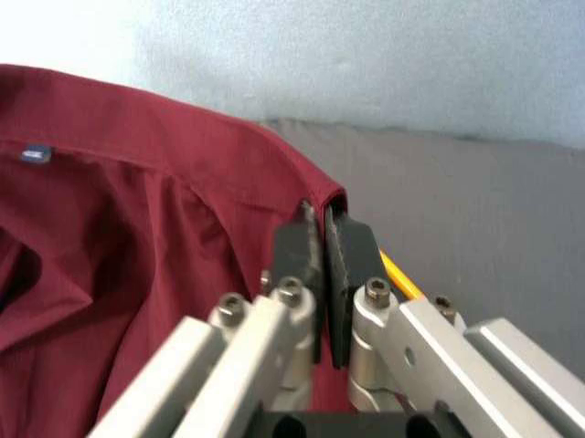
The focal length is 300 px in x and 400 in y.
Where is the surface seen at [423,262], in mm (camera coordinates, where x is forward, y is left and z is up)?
(290, -131, -30)

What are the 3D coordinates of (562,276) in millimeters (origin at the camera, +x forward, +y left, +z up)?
(267, -249, -38)

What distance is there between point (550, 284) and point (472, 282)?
67mm

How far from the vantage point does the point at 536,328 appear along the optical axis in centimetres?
25.5

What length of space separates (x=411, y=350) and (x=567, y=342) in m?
0.275

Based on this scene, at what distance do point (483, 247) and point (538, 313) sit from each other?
6.0cm

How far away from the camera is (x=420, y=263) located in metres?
0.289

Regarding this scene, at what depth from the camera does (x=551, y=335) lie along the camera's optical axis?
25.2 centimetres

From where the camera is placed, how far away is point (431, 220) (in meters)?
0.304

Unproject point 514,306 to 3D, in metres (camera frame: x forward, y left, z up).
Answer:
(0.264, -0.202, -0.057)

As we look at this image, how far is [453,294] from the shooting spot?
0.275 meters

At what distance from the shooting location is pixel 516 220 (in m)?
0.294

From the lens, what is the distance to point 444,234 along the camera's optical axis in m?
0.298

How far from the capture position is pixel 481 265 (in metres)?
0.281

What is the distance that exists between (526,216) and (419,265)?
0.117m

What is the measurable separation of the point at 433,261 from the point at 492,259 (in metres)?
0.054

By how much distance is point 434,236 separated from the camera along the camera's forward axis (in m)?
0.298
